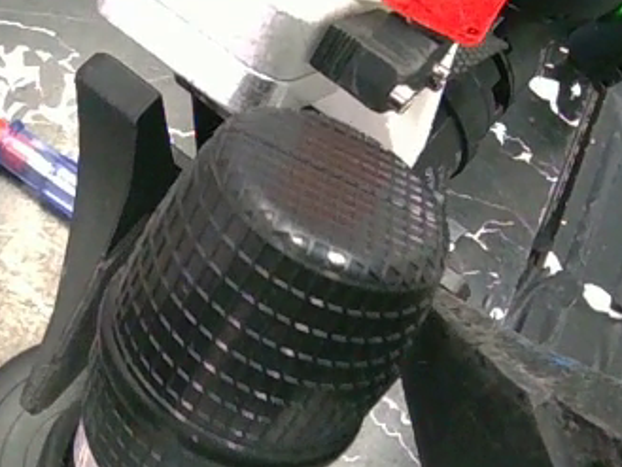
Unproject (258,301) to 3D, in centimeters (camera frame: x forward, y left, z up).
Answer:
(10.8, 0.7, -0.9)

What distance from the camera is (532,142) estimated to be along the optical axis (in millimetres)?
463

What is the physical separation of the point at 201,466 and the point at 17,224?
11.02 inches

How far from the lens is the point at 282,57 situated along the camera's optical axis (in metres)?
0.13

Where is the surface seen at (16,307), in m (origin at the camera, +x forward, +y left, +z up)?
(0.356, 0.133, -0.033)

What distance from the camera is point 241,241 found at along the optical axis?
10.6 centimetres

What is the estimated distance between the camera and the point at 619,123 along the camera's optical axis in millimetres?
483

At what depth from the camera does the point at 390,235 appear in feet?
0.37

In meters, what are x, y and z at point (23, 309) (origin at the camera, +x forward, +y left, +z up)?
(0.357, 0.129, -0.034)

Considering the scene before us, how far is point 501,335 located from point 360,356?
20mm

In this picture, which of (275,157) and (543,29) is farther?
(543,29)

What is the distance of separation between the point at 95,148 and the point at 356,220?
0.370ft

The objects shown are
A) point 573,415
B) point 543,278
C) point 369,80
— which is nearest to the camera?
point 573,415

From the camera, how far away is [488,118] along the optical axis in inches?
9.57

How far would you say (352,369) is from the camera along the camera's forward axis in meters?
0.12

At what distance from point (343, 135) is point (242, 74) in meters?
0.03

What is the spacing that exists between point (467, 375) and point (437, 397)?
1.5 cm

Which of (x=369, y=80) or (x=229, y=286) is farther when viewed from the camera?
(x=369, y=80)

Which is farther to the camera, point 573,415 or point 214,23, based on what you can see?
point 214,23

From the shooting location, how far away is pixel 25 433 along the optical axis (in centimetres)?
33.9

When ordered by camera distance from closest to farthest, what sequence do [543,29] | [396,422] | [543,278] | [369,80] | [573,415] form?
[573,415] < [369,80] < [543,29] < [396,422] < [543,278]

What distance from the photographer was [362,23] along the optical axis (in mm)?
134
